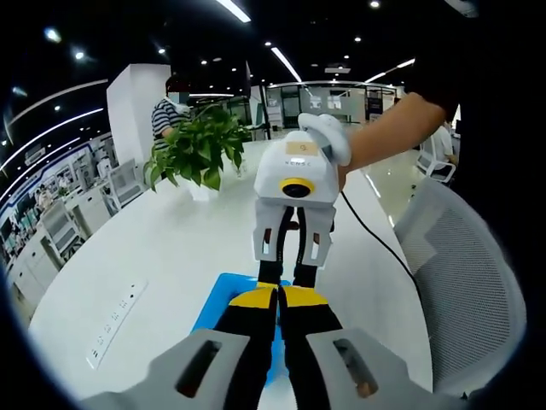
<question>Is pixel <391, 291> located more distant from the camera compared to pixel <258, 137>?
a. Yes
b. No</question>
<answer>b. No</answer>
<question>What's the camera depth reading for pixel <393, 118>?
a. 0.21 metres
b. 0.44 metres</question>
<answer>a. 0.21 metres</answer>
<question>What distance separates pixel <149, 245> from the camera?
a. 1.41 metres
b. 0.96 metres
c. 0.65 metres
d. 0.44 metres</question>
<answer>d. 0.44 metres</answer>
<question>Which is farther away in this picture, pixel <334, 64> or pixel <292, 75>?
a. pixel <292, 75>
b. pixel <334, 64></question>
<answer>a. pixel <292, 75></answer>
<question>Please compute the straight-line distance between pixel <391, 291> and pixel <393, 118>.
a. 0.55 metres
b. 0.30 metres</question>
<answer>b. 0.30 metres</answer>
